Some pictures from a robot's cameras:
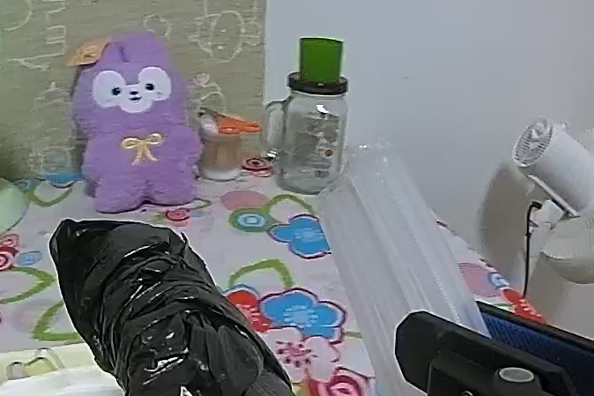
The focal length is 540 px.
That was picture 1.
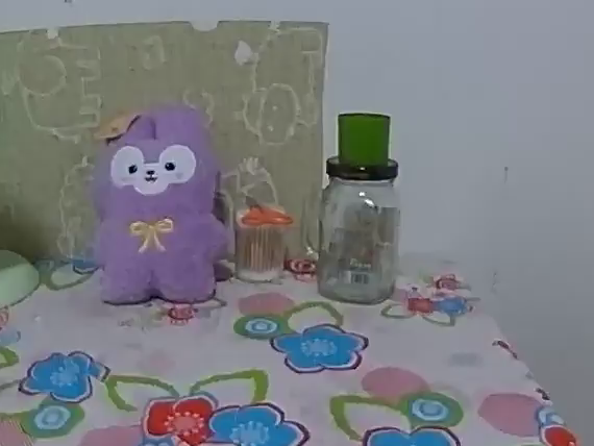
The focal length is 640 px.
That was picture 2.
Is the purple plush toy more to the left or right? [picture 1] left
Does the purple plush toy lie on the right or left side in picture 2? left
